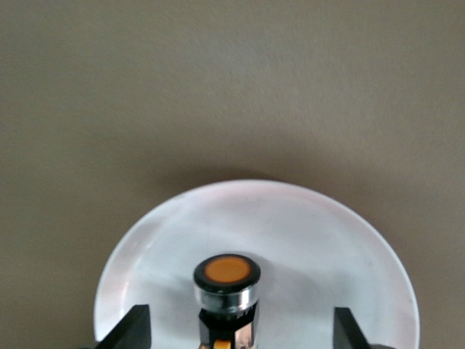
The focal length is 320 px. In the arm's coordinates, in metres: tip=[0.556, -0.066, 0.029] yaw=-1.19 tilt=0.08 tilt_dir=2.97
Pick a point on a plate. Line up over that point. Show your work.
Plate: at (323, 259)
Going straight down, the gripper lands at: (244, 315)
Gap right in the image ≈ 0.043 m
Gap up in the image ≈ 0.022 m
Image right, in the arm's axes = (cos(yaw), sin(yaw)) = (cos(-1.19), sin(-1.19)) = (0.372, -0.928)
Image up, in the arm's axes = (-sin(yaw), cos(yaw)) = (0.928, 0.372)
Move = gap right * image right + gap up * image up = 0.043 * (0.372, -0.928) + 0.022 * (0.928, 0.372) = (0.036, -0.032) m
Goal = tip + move = (0.556, -0.066) + (0.036, -0.032) = (0.592, -0.098) m
Distance to move = sqrt(0.036^2 + (-0.032)^2) = 0.048 m
Lined up before the move (within 0.02 m)? 0.048 >= 0.02, so no
